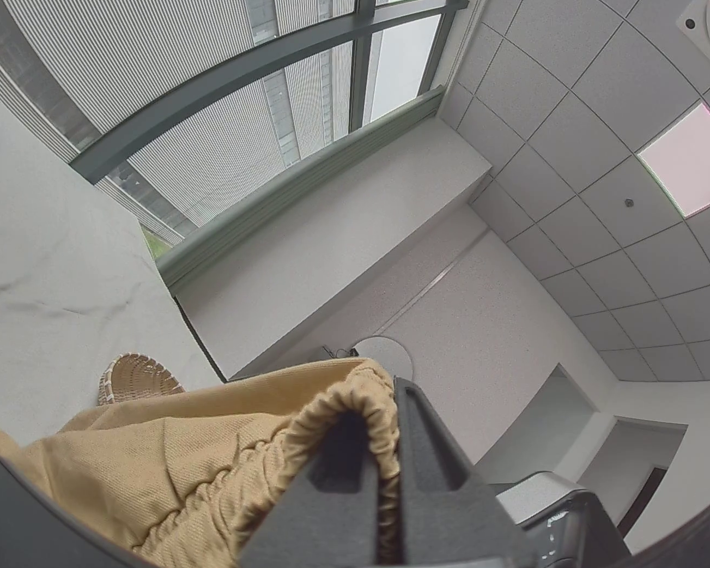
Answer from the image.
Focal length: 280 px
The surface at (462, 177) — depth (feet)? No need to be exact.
8 ft
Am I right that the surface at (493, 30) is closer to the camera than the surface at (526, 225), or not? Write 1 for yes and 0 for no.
1
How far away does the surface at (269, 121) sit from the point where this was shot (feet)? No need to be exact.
5 ft
